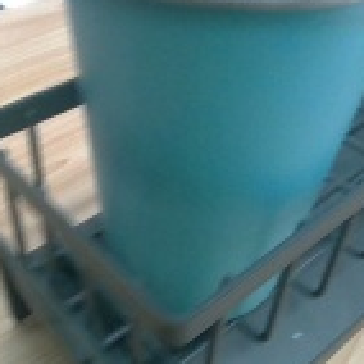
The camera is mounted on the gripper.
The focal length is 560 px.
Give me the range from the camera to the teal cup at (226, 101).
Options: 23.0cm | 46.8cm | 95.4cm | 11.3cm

11.3cm

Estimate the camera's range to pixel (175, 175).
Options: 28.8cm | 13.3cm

13.3cm

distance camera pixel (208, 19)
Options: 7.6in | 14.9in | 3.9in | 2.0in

3.9in

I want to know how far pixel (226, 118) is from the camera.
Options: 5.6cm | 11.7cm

11.7cm

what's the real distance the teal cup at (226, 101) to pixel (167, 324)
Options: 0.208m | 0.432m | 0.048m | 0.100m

0.048m

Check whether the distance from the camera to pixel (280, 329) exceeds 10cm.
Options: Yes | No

Yes

